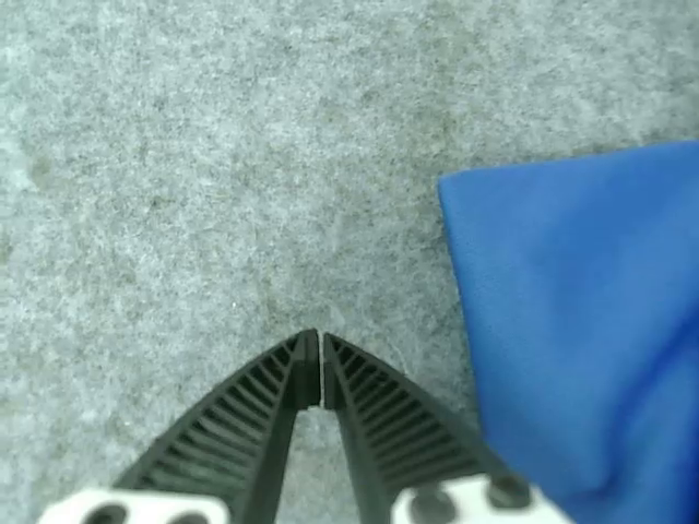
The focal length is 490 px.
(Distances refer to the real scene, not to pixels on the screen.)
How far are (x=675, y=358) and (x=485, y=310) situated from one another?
5.2 centimetres

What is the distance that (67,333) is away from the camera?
15.4 cm

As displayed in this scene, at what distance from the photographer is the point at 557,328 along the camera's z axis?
0.441ft

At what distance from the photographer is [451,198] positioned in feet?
0.488

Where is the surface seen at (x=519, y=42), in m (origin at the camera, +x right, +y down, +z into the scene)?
(0.061, -0.079, 0.178)

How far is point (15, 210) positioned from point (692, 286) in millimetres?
204

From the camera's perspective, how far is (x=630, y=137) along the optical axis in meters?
0.175

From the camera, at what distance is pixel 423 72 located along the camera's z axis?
0.173 meters

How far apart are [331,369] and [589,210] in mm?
89

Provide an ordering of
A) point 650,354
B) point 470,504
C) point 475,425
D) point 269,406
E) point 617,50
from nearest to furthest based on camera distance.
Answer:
point 470,504, point 269,406, point 650,354, point 475,425, point 617,50

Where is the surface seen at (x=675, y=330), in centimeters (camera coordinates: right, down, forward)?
(8.9, 1.8, 13.4)

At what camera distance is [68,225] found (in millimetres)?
158

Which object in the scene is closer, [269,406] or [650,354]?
[269,406]

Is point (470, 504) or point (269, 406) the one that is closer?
point (470, 504)

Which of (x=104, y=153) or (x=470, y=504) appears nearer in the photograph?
(x=470, y=504)

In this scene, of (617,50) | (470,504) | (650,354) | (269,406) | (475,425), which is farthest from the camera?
(617,50)

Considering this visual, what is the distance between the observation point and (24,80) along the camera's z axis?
0.539 feet

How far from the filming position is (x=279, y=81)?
6.68 inches

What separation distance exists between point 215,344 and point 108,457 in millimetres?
45

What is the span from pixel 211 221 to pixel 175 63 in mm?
56

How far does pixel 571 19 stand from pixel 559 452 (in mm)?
150

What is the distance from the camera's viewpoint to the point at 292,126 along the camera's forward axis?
168 mm

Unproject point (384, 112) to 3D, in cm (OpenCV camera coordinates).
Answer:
(1.3, -5.2, 17.0)
